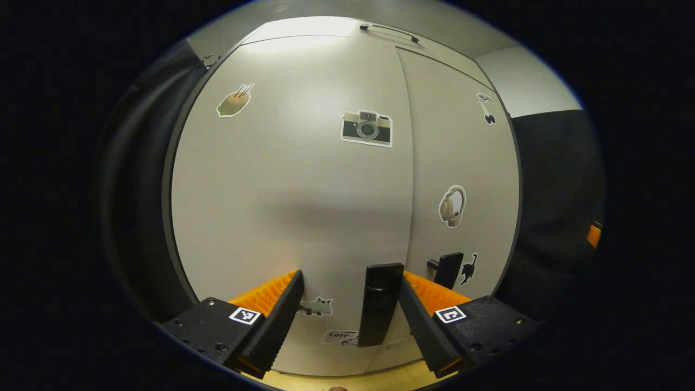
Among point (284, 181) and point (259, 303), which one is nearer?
point (259, 303)

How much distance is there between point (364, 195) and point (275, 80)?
173 mm

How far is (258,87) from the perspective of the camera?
0.134m

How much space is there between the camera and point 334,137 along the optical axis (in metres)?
0.149

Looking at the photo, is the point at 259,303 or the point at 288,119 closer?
the point at 259,303

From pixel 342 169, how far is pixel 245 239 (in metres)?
0.116

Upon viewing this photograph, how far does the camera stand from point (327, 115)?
0.484ft

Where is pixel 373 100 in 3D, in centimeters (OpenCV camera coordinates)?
(2.6, -11.7, 15.6)

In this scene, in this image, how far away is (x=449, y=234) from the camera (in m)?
0.170

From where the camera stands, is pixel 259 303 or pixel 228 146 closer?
pixel 259 303

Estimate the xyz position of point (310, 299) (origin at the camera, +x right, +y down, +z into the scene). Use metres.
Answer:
(-0.038, 0.117, 0.146)

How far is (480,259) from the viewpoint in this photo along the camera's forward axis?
18.2 cm

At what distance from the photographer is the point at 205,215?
0.127 m

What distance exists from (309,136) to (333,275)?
0.148 m

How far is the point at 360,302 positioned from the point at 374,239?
0.083 m

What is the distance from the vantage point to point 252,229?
13.6 centimetres

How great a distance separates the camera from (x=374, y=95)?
15.6 centimetres

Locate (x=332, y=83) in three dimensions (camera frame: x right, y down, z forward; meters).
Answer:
(-0.017, -0.140, 0.149)

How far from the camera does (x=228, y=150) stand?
131 millimetres

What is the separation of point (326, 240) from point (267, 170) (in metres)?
0.088

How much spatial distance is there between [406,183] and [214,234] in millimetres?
196
